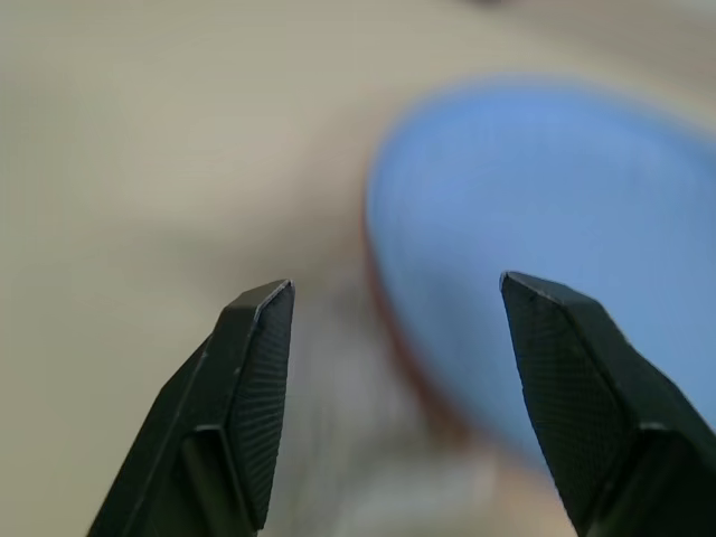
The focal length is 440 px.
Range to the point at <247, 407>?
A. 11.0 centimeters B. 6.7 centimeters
B. 6.7 centimeters
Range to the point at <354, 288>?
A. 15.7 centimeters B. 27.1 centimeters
A. 15.7 centimeters
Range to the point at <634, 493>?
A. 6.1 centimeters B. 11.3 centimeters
A. 6.1 centimeters
